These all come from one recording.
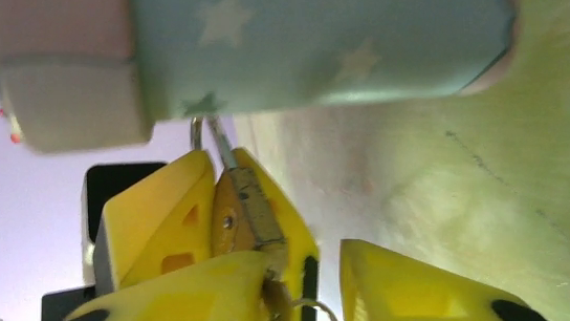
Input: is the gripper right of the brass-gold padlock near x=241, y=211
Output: yes
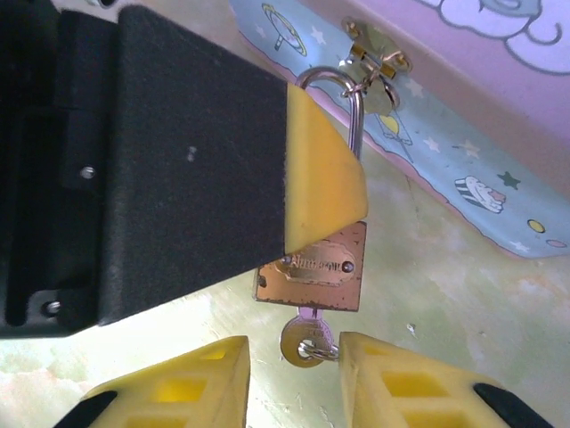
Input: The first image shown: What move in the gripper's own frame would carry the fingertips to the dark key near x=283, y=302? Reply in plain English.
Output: Looks like 0.3 centimetres left, 0.3 centimetres down and 0.8 centimetres back.
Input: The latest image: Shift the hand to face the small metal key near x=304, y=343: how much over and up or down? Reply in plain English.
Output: Move 0.3 centimetres right and 0.1 centimetres up.
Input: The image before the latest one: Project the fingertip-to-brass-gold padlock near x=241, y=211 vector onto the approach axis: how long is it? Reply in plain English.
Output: Approximately 0.8 centimetres.
